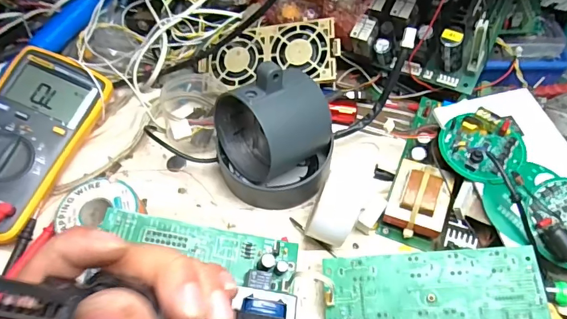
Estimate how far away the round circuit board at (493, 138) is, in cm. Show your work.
Opposite edges: (438, 146), (526, 147)
Real size ≈ 7.5 cm
Size in pixels = √((526 − 438)² + (147 − 146)²) = 88 px
Focal length ≈ 440 px
Depth = focal length × real size ÷ size in pixels = 440 × 7.5 ÷ 88 = 37.5 cm
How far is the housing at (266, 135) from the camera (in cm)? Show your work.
Opposite edges: (272, 61), (272, 209)
Real size ≈ 12.8 cm
Size in pixels = 209 − 61 = 148 px
Depth = focal length × real size ÷ size in pixels = 440 × 12.8 ÷ 148 = 38.1 cm
